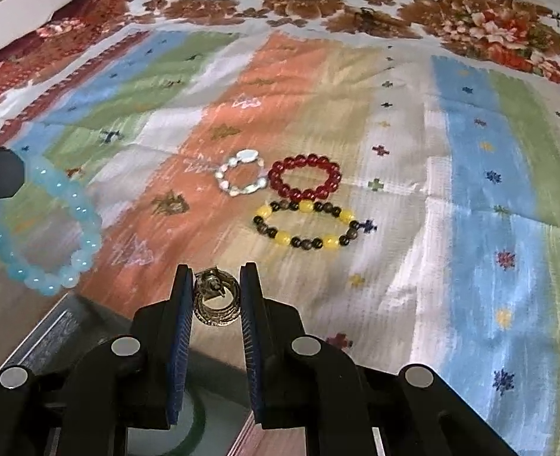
Looking at the spot at x=416, y=233 and the spot at x=367, y=5, the one further back is the spot at x=367, y=5.
The spot at x=115, y=32 has a depth from the camera of 73.4 cm.
Measured from the camera, the spot at x=435, y=152 is 39.5 cm away.
From where the picture was taken, the spot at x=124, y=402 is about 6.5 cm away.
When the spot at x=386, y=339 and the spot at x=274, y=142 are compared by distance to the camera, the closer is the spot at x=386, y=339.
